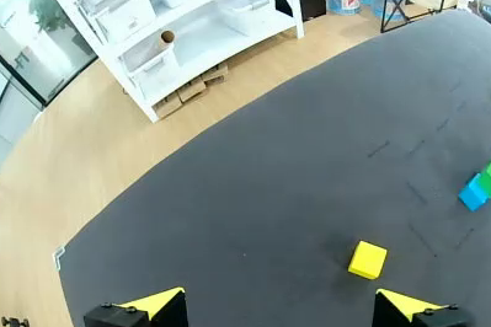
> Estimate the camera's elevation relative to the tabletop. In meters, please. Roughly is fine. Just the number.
0.29
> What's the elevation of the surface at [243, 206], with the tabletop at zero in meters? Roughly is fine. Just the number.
0.00
